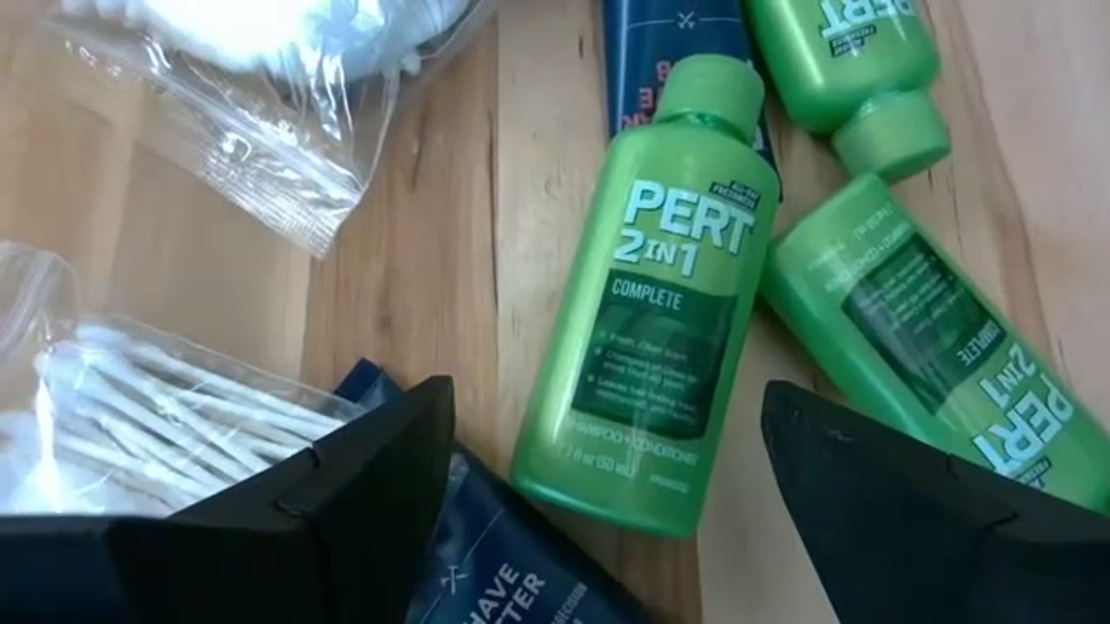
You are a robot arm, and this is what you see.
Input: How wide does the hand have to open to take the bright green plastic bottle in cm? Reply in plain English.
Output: Somewhere near 3.6 cm.
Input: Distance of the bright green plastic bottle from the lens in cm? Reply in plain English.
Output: 10.6 cm from the camera.
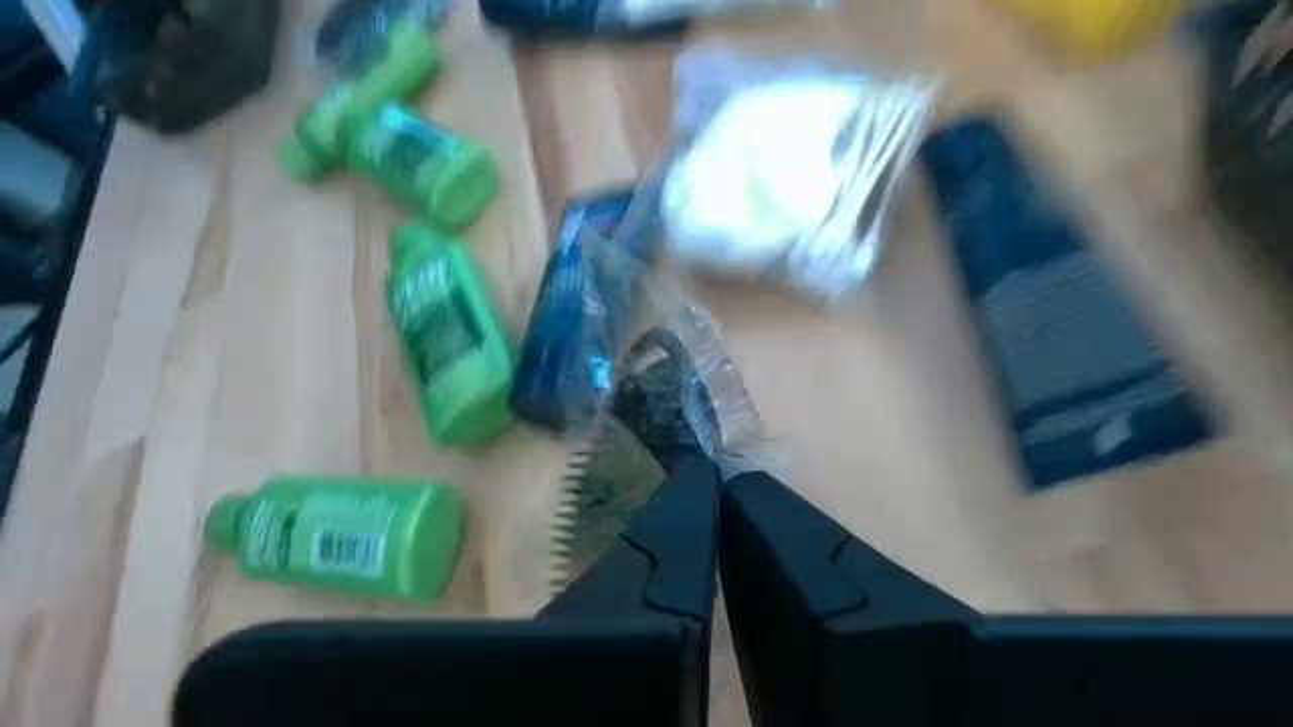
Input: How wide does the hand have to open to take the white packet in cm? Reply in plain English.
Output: Somewhere near 6.9 cm.
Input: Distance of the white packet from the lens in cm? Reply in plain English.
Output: 19.9 cm from the camera.
